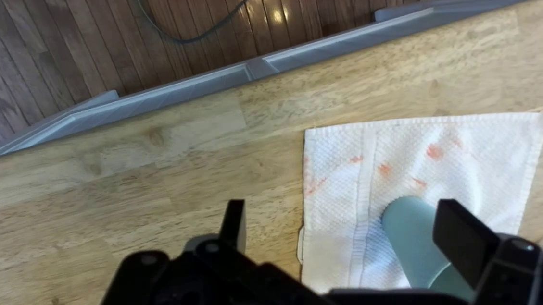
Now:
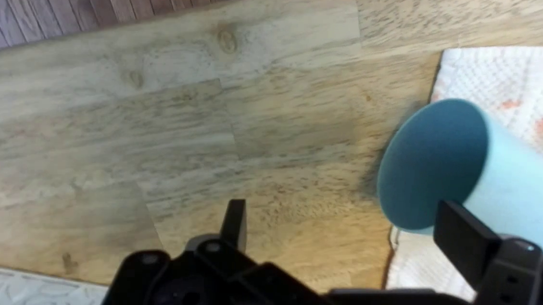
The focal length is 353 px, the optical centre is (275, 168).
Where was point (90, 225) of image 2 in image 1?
[71, 274]
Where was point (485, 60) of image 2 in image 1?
[333, 134]
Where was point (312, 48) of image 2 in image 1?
[216, 137]
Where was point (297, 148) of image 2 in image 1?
[218, 202]
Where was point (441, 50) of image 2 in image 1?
[303, 130]
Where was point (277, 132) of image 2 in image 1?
[201, 193]
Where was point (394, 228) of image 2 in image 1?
[299, 249]
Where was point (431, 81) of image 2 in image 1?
[301, 149]
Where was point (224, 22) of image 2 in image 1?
[153, 127]
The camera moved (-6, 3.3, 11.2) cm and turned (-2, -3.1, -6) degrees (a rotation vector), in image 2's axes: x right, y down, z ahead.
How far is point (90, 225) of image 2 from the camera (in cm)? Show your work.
In image 1: (71, 274)
Lens distortion: small
Corrected for the turn = (71, 274) rotated by (2, 3.1, 6) degrees = (88, 238)
Shift in y = 238 - 225 = 13 px
Pixels from centre = 238 - 168 = 70 px
Depth = (focal length * move down - pixels from centre * move ahead) / shift = (353 * 3.3 - 70 * 11.2) / 13 = (1164.9 - 784) / 13 = 380.9 / 13 = 29.3 cm
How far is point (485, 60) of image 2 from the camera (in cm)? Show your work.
In image 1: (333, 134)
Lens distortion: small
Corrected for the turn = (333, 134) rotated by (2, 3.1, 6) degrees = (357, 128)
Shift in x = 357 - 485 = -128 px
Pixels from centre = 357 - 275 = 82 px
Depth = (focal length * move right - pixels from centre * move ahead) / shift = (353 * (-6) - 82 * 11.2) / (-128) = (-2118 - 918.4) / (-128) = -3036.4 / (-128) = 23.7 cm
